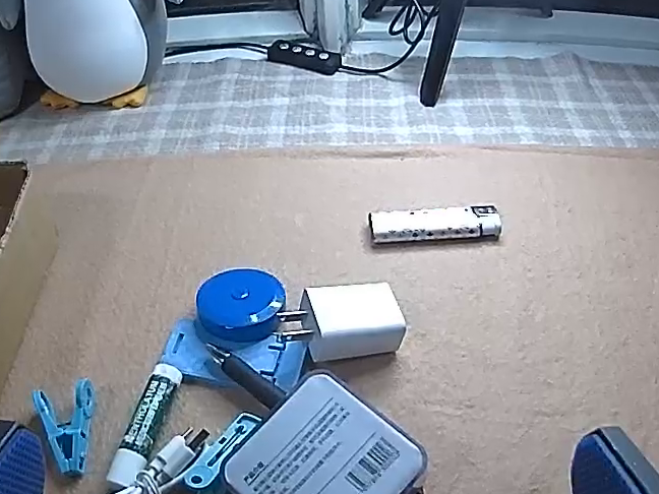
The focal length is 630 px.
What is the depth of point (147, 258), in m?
0.390
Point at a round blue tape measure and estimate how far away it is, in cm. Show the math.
Location: (237, 305)
Edge pixels: (195, 307), (283, 307)
Size in the image = 283 - 195 = 88 px
Actual size ≈ 4.8 cm
Distance = focal length × actual size / size in the image = 630 × 4.8 / 88 = 34.4 cm
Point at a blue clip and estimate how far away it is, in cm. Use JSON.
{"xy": [202, 480], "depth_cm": 25.5}
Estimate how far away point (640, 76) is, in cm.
51.6
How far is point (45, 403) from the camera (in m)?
0.301
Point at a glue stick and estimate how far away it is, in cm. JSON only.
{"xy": [152, 406], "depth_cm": 29.7}
